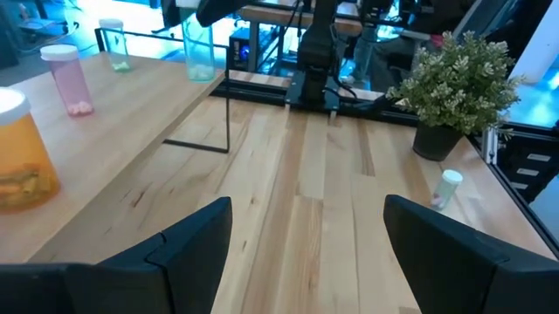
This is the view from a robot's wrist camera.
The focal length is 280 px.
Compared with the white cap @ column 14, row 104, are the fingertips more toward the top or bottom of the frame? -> The fingertips are closer to the bottom edge than the white cap @ column 14, row 104.
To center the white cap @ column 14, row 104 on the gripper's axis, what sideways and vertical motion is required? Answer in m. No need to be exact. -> To center the white cap @ column 14, row 104 on the tool axis, the gripper moves 0.16 m left and 0.03 m up.
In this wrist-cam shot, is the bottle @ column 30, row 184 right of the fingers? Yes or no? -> no
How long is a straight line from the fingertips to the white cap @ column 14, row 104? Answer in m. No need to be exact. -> Measured from the fingertips, the white cap @ column 14, row 104 is 0.18 m away.
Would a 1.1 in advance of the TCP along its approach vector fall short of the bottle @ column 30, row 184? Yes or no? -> yes
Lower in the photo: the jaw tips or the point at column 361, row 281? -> In the photo, the point at column 361, row 281 appears lower than the jaw tips.
